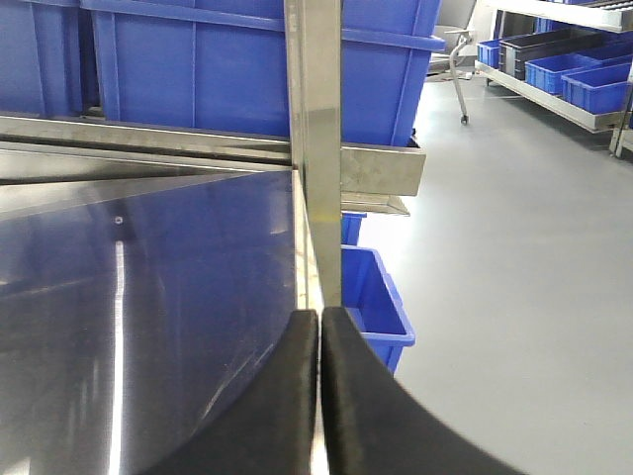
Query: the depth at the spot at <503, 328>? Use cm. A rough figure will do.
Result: I'd say 152 centimetres.
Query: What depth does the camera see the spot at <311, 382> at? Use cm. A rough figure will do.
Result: I'd estimate 9 centimetres.
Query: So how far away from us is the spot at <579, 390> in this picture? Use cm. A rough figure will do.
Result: It's 130 centimetres away.
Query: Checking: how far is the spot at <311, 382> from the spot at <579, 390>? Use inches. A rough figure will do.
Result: Roughly 57 inches in a straight line.
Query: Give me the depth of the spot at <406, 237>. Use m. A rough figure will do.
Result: Roughly 2.03 metres.
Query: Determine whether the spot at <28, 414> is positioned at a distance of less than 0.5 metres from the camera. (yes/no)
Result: Yes
